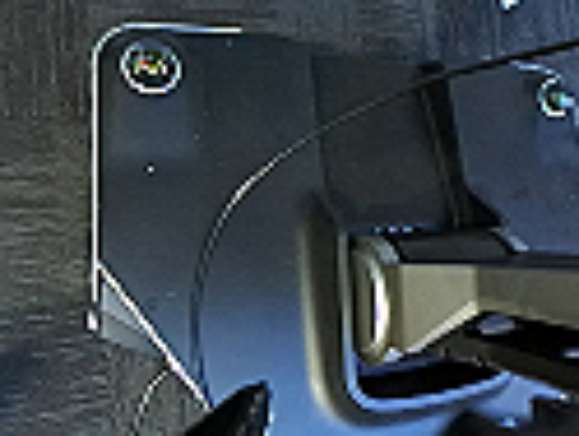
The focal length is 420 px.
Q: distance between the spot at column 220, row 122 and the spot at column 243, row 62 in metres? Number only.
0.078
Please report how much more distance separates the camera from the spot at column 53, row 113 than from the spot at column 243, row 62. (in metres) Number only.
0.192
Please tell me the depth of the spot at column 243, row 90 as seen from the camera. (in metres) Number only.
0.459
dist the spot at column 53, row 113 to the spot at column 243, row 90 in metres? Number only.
0.365
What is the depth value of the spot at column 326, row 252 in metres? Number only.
0.413
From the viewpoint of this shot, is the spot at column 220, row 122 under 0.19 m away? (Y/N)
N
